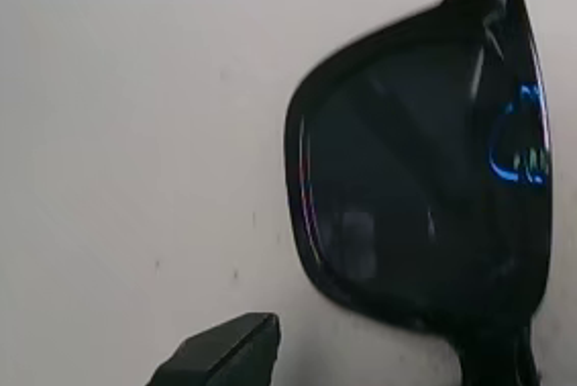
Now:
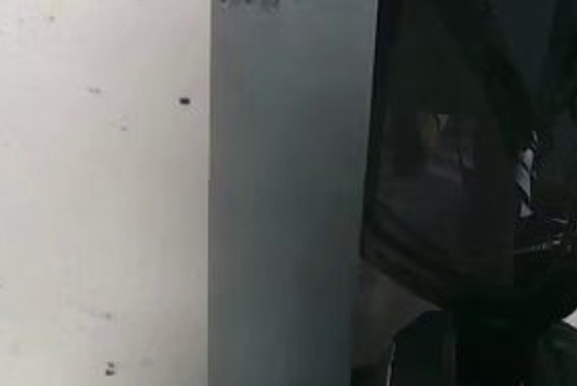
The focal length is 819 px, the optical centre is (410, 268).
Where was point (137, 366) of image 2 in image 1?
out of view
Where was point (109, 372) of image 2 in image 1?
out of view
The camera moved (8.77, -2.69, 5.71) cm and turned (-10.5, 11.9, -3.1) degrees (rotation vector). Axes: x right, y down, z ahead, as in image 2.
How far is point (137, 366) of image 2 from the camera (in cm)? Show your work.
Same point in image 1: out of view, so can't triangulate
Estimated depth ≈ 15.1 cm
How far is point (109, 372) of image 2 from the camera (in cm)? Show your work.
Same point in image 1: out of view, so can't triangulate
Estimated depth ≈ 15.0 cm
